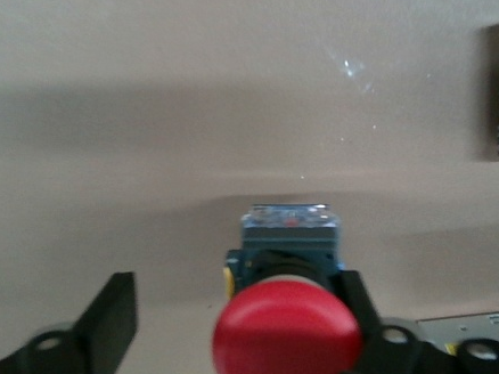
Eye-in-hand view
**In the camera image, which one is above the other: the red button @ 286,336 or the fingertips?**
The fingertips.

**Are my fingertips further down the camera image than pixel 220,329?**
No.

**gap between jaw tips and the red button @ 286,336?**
4.5 centimeters.

